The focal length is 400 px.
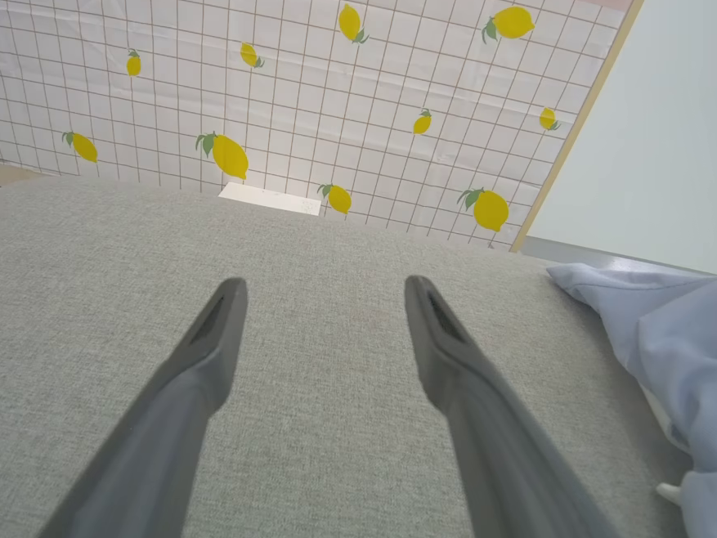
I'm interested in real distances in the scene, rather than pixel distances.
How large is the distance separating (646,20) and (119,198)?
1.069 meters

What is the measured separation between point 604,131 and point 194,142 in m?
0.954

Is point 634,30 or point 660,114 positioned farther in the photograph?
point 660,114

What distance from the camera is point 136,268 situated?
26.1cm

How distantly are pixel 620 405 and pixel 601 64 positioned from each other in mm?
738

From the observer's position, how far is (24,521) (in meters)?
0.134

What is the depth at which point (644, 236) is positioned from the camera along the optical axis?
3.826 feet

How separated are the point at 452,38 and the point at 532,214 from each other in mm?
416

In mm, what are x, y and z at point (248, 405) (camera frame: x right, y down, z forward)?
(-55, 69, 196)

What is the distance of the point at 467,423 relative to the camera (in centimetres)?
7.2

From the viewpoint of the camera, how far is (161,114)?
2.608ft

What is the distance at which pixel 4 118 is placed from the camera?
79.0cm

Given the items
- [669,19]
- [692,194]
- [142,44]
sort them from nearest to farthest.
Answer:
[142,44] → [669,19] → [692,194]

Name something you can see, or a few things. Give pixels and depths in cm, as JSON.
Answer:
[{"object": "lemon-print wall", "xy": [278, 89], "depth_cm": 77.4}]

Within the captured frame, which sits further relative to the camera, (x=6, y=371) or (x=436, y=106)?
(x=436, y=106)

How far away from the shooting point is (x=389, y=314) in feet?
0.919

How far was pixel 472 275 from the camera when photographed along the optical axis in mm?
360

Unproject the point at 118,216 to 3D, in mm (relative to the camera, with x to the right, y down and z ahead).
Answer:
(-204, -45, 316)
